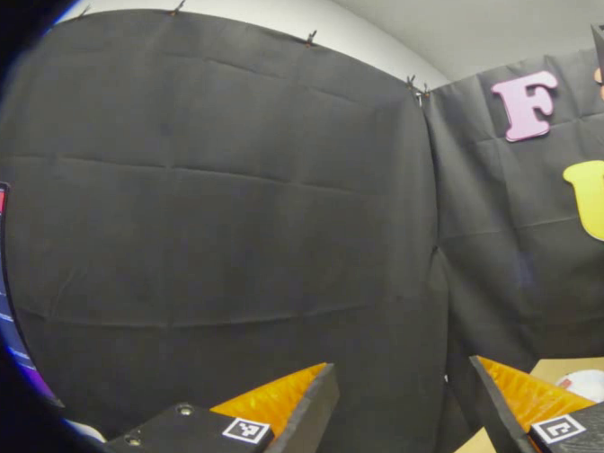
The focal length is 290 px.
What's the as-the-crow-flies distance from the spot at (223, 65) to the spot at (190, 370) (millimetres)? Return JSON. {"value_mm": 912}
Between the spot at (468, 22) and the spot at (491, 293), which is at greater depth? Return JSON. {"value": "spot at (468, 22)"}
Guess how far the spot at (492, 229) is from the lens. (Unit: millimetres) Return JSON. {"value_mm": 888}
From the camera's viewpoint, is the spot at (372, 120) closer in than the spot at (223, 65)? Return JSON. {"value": false}
